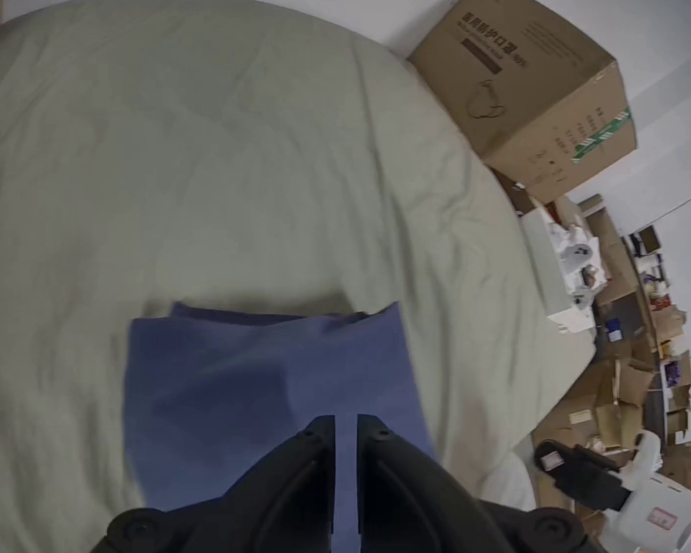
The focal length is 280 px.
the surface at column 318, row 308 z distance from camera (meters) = 0.240
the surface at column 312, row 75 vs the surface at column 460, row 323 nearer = surface at column 460, row 323
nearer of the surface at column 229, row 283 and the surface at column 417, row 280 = surface at column 229, row 283
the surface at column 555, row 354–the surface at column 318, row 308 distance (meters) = 0.532
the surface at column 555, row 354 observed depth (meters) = 0.467
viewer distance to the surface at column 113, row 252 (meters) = 0.170
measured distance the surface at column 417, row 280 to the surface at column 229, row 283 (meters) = 0.204
